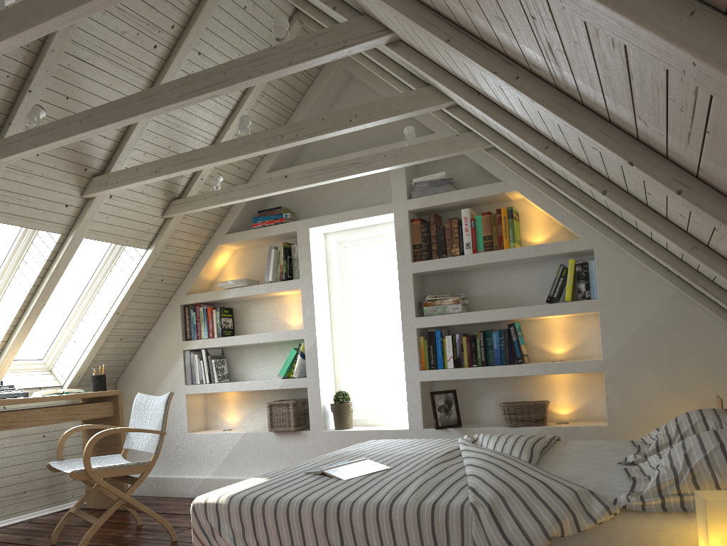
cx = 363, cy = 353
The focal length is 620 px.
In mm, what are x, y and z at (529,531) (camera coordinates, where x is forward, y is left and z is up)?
(1573, -418, -446)

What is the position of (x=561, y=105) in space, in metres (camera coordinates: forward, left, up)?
(1.19, -0.38, 0.47)

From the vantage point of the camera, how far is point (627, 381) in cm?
326

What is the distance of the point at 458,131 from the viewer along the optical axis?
3.13 metres

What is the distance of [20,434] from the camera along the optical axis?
4.12 metres

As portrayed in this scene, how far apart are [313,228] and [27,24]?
7.89ft

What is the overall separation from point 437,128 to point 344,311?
52.4 inches

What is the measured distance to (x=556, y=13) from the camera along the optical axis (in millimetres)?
835

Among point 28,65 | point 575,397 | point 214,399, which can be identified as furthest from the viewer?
point 214,399

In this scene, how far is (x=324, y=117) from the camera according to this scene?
272 centimetres

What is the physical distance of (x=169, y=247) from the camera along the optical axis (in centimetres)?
418

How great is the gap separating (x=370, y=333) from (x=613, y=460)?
7.33ft

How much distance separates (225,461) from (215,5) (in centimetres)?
282

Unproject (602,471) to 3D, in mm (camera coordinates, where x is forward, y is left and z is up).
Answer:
(2119, -811, -398)

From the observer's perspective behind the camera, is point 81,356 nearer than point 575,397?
No

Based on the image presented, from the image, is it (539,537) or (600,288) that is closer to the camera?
(539,537)

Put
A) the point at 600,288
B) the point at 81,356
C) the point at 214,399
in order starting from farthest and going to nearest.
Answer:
1. the point at 214,399
2. the point at 81,356
3. the point at 600,288

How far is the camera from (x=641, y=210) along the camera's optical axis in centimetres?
168

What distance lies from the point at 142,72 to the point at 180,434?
248cm

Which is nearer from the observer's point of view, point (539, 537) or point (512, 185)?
point (539, 537)

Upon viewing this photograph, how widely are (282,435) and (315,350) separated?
2.04 feet

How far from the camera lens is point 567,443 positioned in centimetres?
280

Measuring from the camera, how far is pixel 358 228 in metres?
4.15
